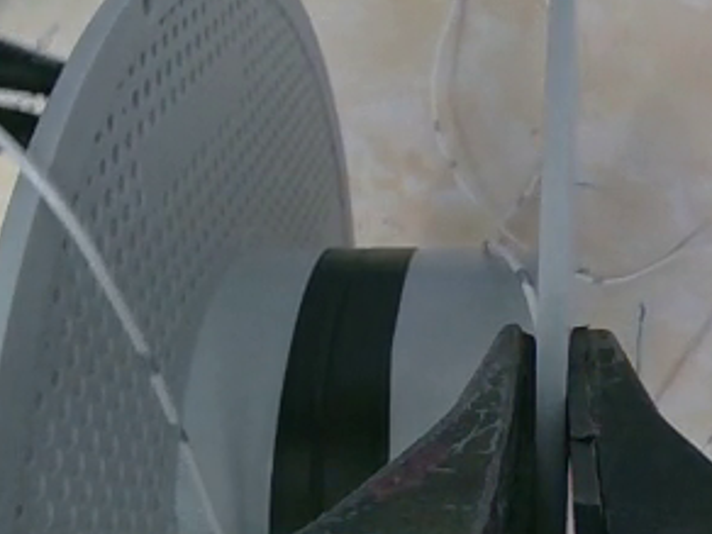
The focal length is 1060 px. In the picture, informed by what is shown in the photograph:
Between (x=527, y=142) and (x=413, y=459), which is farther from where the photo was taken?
(x=527, y=142)

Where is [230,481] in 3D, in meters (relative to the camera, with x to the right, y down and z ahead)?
(-0.018, 0.033, 0.177)

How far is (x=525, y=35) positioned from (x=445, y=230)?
72mm

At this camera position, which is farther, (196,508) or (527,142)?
(527,142)

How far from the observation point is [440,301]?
0.607 feet

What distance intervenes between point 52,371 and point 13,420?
0.033ft

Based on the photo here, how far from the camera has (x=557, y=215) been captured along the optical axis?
132 millimetres

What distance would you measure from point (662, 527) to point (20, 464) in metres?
0.083

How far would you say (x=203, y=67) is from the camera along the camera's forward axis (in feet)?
0.607

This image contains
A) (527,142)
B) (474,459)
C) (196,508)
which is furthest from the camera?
(527,142)

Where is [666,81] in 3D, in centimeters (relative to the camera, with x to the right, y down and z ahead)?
(10.4, -6.3, 34.2)

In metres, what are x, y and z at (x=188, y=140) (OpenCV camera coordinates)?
(-0.026, -0.021, 0.179)

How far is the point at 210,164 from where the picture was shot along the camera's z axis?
187 millimetres

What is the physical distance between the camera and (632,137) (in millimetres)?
344

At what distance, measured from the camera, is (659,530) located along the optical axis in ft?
0.256

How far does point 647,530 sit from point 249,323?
114mm

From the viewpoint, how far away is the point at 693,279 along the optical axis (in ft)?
1.103

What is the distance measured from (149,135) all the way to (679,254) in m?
0.220

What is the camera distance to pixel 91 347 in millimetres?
150

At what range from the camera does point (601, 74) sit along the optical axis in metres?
0.347

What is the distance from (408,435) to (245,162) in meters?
0.060

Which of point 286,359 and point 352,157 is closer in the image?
point 286,359

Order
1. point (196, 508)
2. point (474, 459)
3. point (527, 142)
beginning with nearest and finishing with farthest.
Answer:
point (474, 459) < point (196, 508) < point (527, 142)
